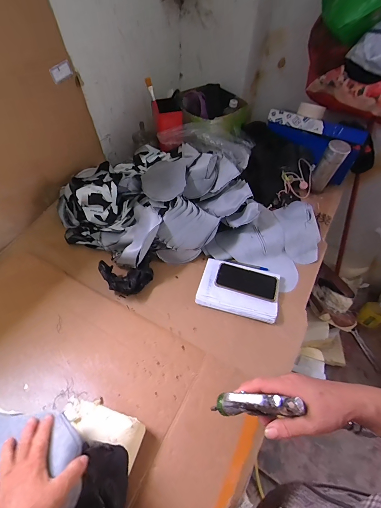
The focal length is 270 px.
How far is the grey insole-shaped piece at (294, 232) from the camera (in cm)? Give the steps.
Edges: (291, 203), (310, 263)
True span across the view ≈ 19.8 cm
Span in the image = sqrt((310 - 291)^2 + (263 - 203)^2) = 63 px
Depth = focal length * true span / span in the image = 270 * 19.8 / 63 = 84.9 cm
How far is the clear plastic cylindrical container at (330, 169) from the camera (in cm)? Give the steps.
Edges: (346, 142), (311, 192)
True span across the view ≈ 21.5 cm
Span in the image = sqrt((346 - 311)^2 + (192 - 142)^2) = 61 px
Depth = focal length * true span / span in the image = 270 * 21.5 / 61 = 95.2 cm
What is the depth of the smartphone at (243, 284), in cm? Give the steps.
Edges: (217, 273), (276, 290)
True span across the view ≈ 16.8 cm
Span in the image = sqrt((276 - 217)^2 + (290 - 273)^2) = 61 px
Depth = focal length * true span / span in the image = 270 * 16.8 / 61 = 74.4 cm
